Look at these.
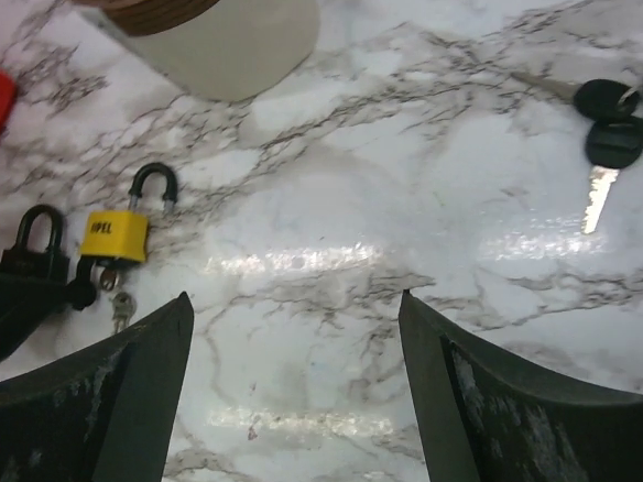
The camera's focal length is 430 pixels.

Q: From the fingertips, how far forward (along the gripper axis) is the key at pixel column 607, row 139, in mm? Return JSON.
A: {"result_mm": 106}
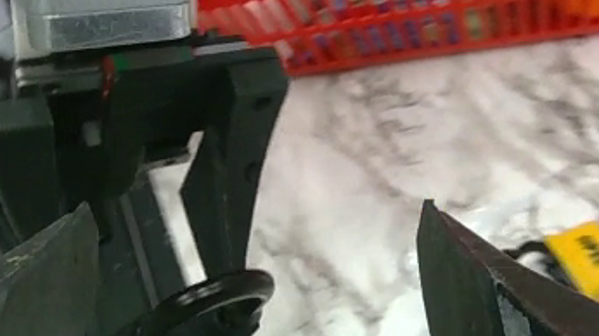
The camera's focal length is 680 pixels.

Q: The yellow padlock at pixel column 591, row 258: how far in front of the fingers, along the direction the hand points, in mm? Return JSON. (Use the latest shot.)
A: {"result_mm": 116}
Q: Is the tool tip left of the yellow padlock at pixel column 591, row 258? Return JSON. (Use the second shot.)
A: {"result": true}
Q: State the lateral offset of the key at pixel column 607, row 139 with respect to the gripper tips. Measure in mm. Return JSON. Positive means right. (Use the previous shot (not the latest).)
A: {"right_mm": 161}
